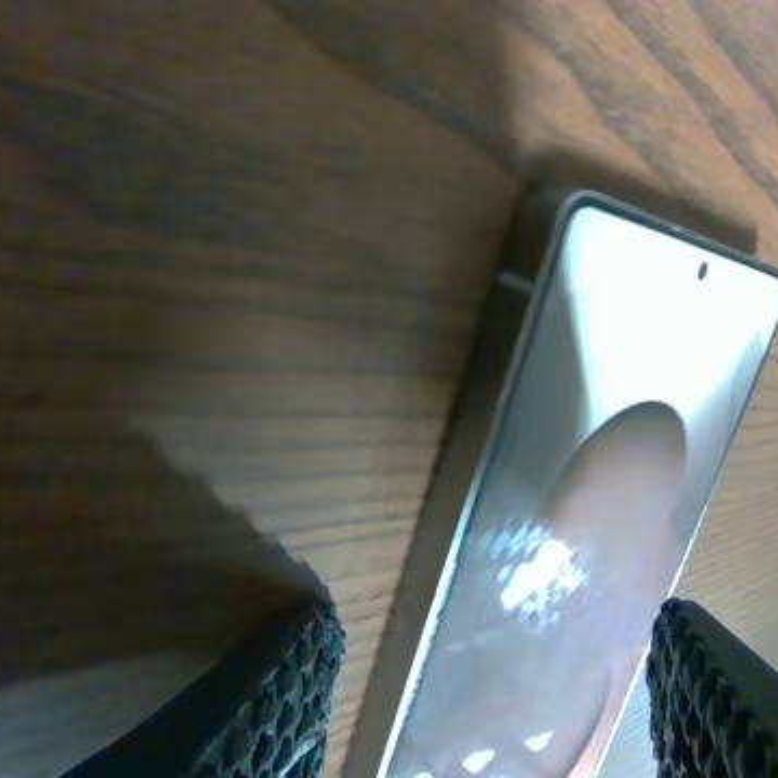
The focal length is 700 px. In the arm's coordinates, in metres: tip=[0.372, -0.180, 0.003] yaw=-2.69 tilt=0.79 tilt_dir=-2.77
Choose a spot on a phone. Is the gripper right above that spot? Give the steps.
Phone: at (632, 320)
Where the gripper would land: (430, 594)
Offset right in the picture ≈ 0.040 m
Offset up in the picture ≈ 0.032 m
Picture right, in the arm's axes = (cos(yaw), sin(yaw)) = (cos(-2.69), sin(-2.69)) = (-0.900, -0.436)
Picture up, in the arm's axes = (-sin(yaw), cos(yaw)) = (0.436, -0.900)
Move = offset right · picture right + offset up · picture up = 0.040 · (-0.900, -0.436) + 0.032 · (0.436, -0.900) = (-0.022, -0.046) m
Target = tip + move = (0.372, -0.180) + (-0.022, -0.046) = (0.350, -0.226) m
Distance to move = √((-0.022)² + (-0.046)²) = 0.051 m
Lined up (within 0.02 m)? 0.051 ≥ 0.02, so no
